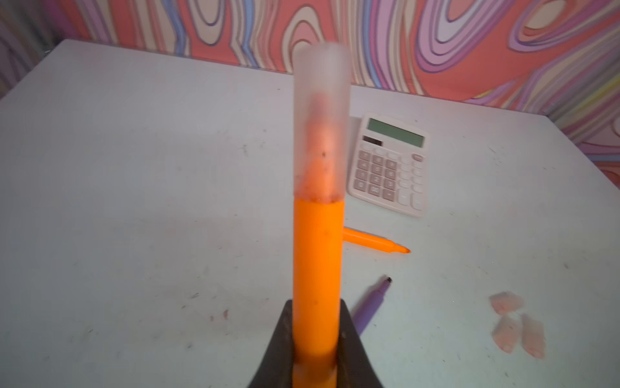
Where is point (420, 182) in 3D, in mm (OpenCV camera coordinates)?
(166, -12, 330)

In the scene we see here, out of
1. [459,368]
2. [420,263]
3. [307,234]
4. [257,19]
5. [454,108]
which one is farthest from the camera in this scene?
[454,108]

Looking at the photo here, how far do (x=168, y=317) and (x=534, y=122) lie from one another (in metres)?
0.859

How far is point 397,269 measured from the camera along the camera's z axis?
0.269m

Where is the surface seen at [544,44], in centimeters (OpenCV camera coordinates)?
(52.9, -31.0, 49.3)

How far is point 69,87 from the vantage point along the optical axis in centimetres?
31.4

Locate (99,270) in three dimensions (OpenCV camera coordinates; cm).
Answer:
(-20.1, 7.1, 20.5)

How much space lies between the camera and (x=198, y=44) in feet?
1.399

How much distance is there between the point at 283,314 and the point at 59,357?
22.8 cm

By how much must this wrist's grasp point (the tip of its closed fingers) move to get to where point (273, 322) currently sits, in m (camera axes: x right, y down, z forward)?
(-0.037, 0.069, 0.118)

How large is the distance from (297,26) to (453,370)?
540 mm

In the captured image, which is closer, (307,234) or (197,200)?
(307,234)

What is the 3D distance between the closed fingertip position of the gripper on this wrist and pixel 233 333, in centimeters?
14.8

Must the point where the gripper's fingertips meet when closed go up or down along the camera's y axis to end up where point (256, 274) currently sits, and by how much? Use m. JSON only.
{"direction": "down", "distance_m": 0.032}

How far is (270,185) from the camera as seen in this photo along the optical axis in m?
0.296

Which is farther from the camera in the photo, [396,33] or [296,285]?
[396,33]

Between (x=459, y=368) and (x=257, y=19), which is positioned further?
(x=257, y=19)

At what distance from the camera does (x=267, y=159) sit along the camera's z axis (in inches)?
12.54

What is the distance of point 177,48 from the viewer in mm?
428

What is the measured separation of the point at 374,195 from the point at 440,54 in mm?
398

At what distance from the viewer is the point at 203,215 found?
25.5cm

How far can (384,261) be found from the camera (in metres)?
0.271

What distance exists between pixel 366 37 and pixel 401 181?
12.22 inches

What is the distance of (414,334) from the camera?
0.234 meters

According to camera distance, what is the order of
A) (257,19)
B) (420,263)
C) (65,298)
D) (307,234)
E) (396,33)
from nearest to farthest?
(307,234) < (65,298) < (420,263) < (257,19) < (396,33)

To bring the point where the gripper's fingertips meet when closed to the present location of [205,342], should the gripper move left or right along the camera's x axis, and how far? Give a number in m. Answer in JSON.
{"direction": "left", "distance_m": 0.094}

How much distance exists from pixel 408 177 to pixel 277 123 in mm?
225
